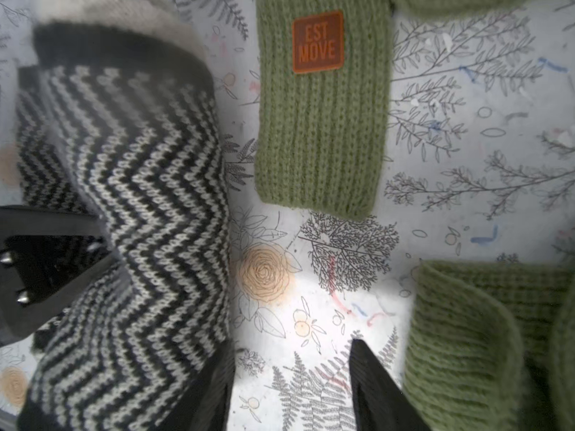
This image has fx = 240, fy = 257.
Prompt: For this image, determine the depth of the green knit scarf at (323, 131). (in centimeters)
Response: 15.3 cm

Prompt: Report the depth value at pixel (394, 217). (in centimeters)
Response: 14.6 cm

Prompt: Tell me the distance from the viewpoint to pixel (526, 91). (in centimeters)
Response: 12.5 cm

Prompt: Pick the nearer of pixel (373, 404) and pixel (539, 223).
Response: pixel (373, 404)

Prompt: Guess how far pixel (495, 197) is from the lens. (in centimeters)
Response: 13.1 cm

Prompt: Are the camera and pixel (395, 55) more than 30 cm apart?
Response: no

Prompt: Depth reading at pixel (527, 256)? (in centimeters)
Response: 12.9 cm

